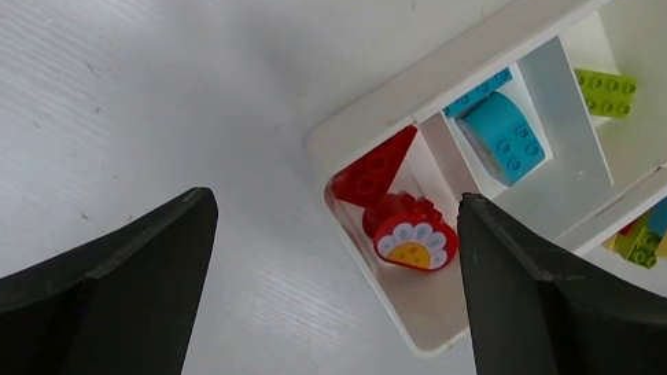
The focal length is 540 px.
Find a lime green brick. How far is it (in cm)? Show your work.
Location: (605, 91)
Opposite edges: (599, 116), (607, 72)
Size in pixels = √((607 - 599)² + (116 - 72)²) = 45 px
Physical size ≈ 3.2 cm
Depth = focal length × physical size / size in pixels = 540 × 3.2 / 45 = 38.4 cm
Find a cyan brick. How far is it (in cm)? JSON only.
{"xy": [505, 135], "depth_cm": 35.6}
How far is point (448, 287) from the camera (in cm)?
36.6
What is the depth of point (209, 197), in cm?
14.5
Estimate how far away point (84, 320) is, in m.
0.080
